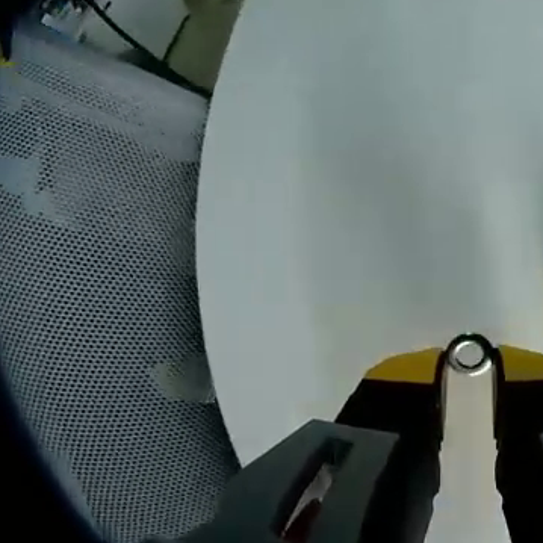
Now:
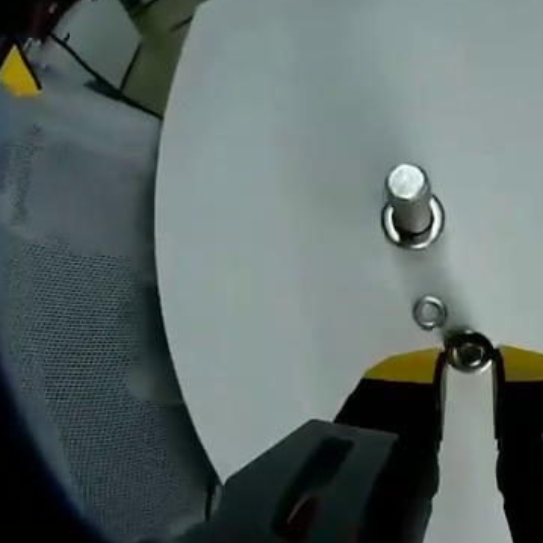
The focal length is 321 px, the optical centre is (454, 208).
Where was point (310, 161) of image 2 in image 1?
[441, 181]
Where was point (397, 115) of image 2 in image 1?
out of view
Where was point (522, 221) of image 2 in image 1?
out of view
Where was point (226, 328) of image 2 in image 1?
[307, 398]
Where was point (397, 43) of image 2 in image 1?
[537, 37]
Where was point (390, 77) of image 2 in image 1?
[539, 81]
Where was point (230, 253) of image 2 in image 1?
[315, 300]
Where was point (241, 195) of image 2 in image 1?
[331, 219]
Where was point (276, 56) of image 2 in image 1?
[374, 30]
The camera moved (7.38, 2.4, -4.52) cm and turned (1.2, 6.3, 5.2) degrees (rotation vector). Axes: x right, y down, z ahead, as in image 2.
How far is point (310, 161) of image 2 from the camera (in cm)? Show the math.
In image 1: (441, 181)
Lens distortion: too large to triangulate
Depth by eye ~ 20.4 cm
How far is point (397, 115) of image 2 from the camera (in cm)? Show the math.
In image 1: out of view, so can't triangulate
Depth by eye ~ 22.0 cm
